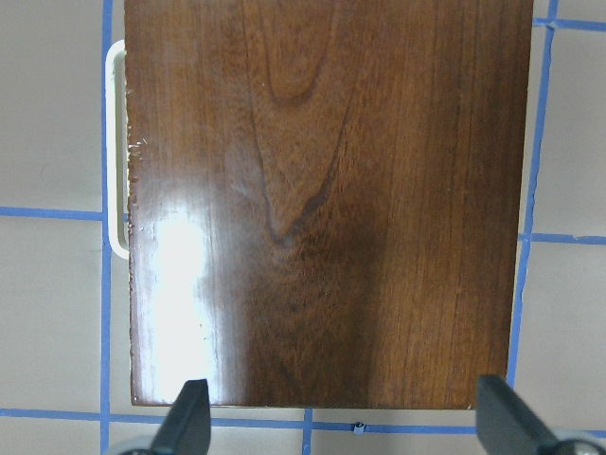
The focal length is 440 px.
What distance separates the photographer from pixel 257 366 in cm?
30.4

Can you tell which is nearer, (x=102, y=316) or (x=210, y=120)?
(x=210, y=120)

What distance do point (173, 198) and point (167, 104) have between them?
6.0 cm

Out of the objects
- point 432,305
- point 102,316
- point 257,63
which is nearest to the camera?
point 257,63

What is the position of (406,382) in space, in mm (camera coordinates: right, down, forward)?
(71, 107, 308)

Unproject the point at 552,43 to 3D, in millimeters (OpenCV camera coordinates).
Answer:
(279, -210, 494)

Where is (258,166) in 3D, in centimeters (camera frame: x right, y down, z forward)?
(-3.1, -4.1, 28.6)

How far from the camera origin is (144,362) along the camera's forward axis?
0.301 metres

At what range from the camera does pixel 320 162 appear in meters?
0.287

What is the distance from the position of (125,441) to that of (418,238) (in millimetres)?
455

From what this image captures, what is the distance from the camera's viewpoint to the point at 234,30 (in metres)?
0.276

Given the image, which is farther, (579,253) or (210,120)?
(579,253)

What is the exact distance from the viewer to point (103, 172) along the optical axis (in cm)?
49.5

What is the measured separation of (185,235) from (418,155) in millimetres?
162

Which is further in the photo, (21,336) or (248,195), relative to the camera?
(21,336)

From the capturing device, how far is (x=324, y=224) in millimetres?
292

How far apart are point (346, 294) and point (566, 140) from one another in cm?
37.3

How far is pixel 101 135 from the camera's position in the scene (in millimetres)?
492

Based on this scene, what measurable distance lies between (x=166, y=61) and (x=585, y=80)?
469 mm

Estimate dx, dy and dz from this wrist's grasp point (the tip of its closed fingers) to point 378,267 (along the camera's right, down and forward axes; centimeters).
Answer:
(3.7, -3.1, 13.7)

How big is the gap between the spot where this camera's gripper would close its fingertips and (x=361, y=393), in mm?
161

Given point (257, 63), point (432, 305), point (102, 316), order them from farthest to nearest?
point (102, 316) → point (432, 305) → point (257, 63)

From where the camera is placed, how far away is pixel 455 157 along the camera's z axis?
0.289m

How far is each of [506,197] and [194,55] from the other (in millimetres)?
223

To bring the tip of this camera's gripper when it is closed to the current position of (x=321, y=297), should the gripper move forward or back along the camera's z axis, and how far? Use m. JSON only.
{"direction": "forward", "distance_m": 0.139}

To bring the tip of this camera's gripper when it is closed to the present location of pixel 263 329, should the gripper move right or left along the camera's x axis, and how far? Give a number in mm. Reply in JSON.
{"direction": "left", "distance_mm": 41}

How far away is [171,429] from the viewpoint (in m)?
0.114
